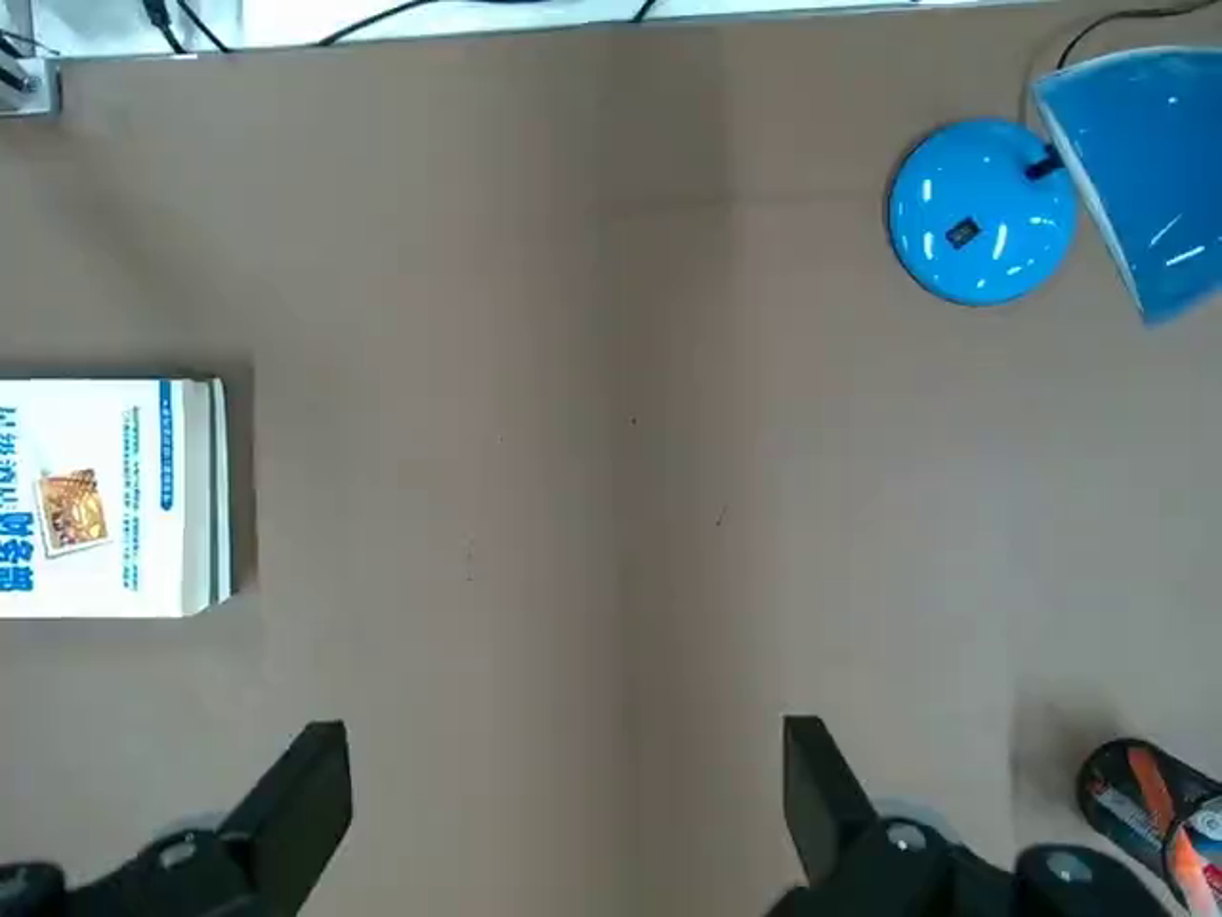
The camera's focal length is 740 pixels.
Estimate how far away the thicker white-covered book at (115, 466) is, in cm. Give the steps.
Real size ≈ 16.6 cm
Edge pixels: (115, 381), (115, 618)
Size in pixels = 618 - 381 = 237 px
Depth = focal length * real size / size in pixels = 740 * 16.6 / 237 = 51.8 cm
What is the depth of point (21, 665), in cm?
57.1
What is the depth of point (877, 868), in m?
0.090
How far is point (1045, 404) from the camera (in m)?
0.571
